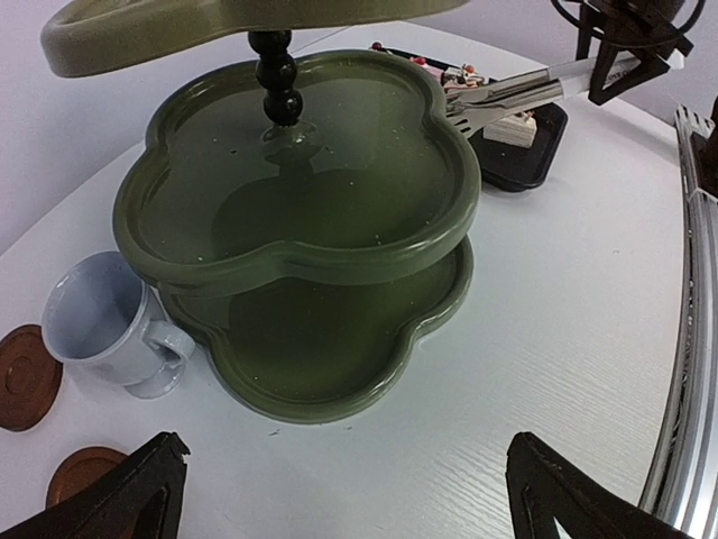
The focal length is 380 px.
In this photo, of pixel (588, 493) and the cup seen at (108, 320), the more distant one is the cup seen at (108, 320).
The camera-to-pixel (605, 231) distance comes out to 14.0 inches.
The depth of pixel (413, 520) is 8.3 inches.
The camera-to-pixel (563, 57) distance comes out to 24.8 inches.
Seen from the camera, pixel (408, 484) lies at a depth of 8.9 inches.
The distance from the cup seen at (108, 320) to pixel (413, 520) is 10.5 inches.
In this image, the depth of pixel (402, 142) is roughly 9.0 inches.
